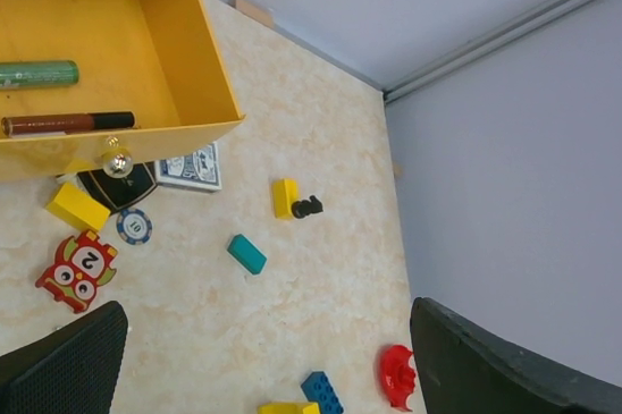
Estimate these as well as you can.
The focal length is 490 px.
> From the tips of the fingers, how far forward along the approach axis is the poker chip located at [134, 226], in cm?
~27 centimeters.
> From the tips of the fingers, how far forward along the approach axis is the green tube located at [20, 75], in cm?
~24 centimeters.
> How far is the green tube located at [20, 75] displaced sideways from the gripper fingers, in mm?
Left by 179 millimeters.
